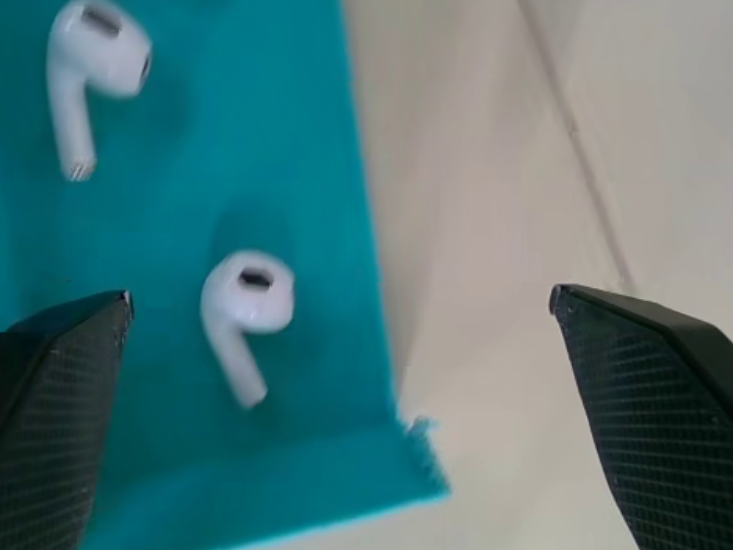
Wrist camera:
Input: Give me the depth of the blue tray at [10, 242].
[A] 38.0 cm
[B] 8.1 cm
[C] 13.6 cm
[D] 22.7 cm
Output: C
Input: What depth would a depth sensor at the camera report for the earbud at [243, 318]?
[A] 14.6 cm
[B] 8.7 cm
Output: A
Input: Quick one: depth of the spot at [166, 93]?
[A] 7.6 cm
[B] 14.9 cm
[C] 29.4 cm
Output: B
Input: How much distance separates the camera from the spot at [628, 458]?
[A] 8.4 cm
[B] 5.1 cm
Output: A
